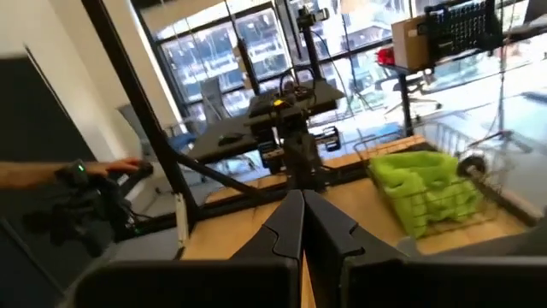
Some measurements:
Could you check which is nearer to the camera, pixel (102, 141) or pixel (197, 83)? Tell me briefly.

Pixel (102, 141) and pixel (197, 83) differ in depth, and the closer of them is pixel (102, 141).

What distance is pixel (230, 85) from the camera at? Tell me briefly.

The range from the camera to pixel (230, 85) is 12.2 feet.

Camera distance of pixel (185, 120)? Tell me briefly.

Pixel (185, 120) lies at roughly 12.2 feet from the camera.

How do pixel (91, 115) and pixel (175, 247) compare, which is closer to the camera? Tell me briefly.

The nearer to the camera, of pixel (91, 115) and pixel (175, 247), is pixel (175, 247).

